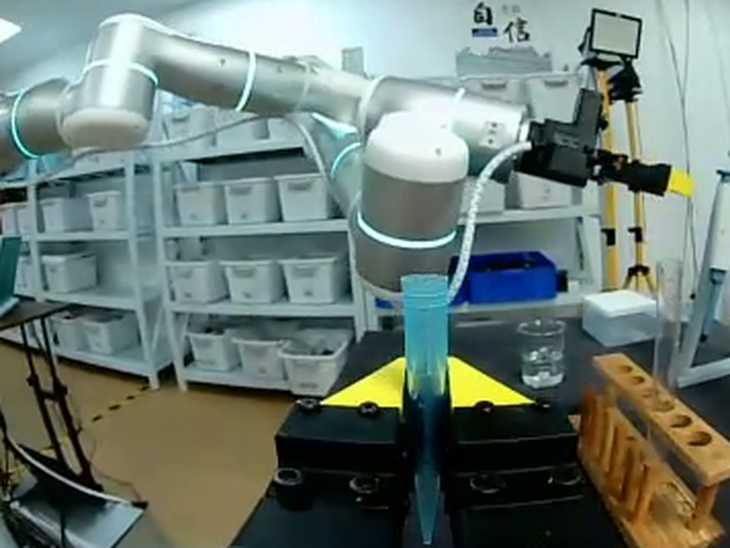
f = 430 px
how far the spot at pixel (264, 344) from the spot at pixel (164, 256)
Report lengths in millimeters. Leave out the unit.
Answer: 775
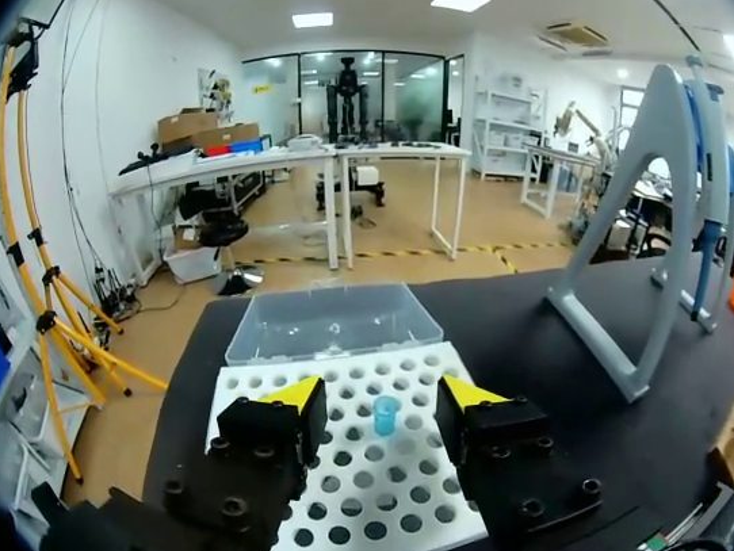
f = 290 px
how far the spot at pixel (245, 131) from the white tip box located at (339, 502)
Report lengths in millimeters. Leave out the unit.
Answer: 3190
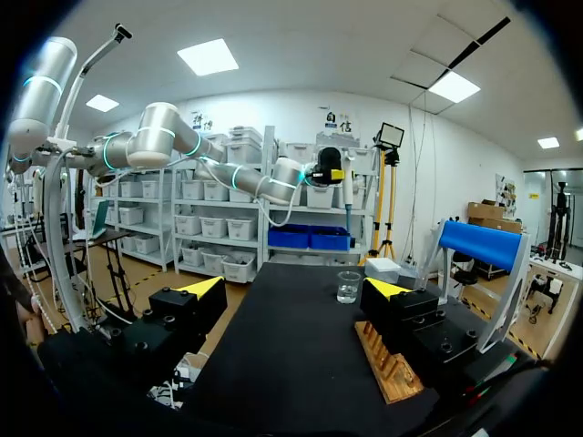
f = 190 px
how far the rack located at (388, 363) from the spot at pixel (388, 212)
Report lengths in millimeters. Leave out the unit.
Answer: 2439
